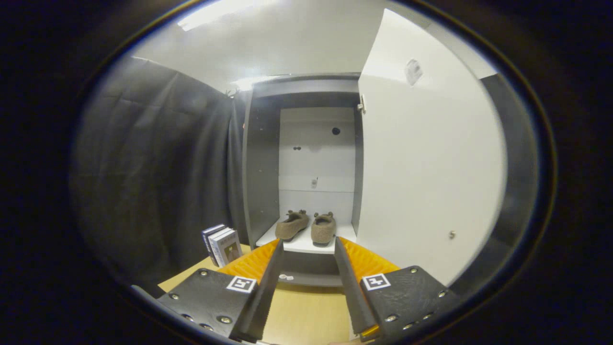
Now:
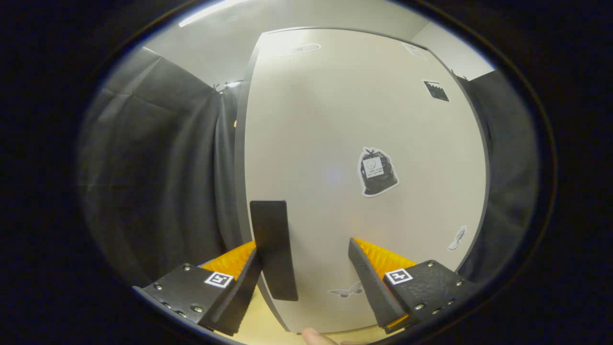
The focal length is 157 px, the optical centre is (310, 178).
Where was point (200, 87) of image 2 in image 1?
[215, 95]
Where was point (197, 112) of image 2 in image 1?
[214, 116]
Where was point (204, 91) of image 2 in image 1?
[218, 98]
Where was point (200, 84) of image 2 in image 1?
[214, 93]
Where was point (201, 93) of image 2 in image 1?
[216, 99]
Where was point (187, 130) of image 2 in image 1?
[206, 131]
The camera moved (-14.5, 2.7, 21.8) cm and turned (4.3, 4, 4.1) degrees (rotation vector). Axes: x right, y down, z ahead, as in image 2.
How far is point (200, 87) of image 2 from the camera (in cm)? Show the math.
In image 1: (215, 95)
Lens distortion: too large to triangulate
Estimated depth ≈ 51.4 cm
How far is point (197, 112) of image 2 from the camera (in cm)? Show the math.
In image 1: (214, 116)
Lens distortion: too large to triangulate
Estimated depth ≈ 54.3 cm
